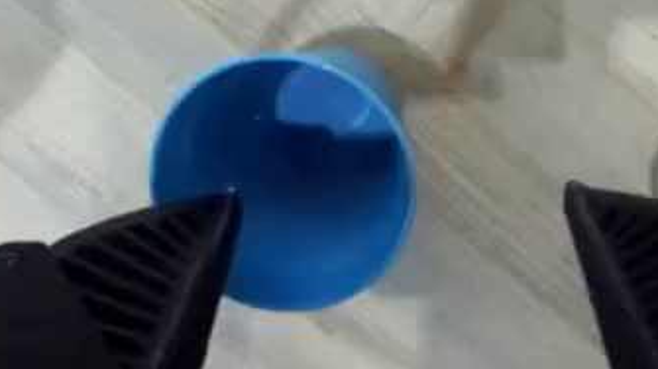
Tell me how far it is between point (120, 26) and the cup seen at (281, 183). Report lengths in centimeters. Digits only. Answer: 9.6
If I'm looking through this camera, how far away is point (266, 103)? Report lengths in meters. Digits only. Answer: 0.298
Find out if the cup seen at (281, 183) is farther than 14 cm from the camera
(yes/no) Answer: Yes.
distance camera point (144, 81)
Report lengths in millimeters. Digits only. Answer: 311
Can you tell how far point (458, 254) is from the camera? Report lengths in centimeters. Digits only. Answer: 31.1
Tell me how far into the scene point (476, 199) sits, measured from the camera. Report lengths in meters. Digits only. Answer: 0.302
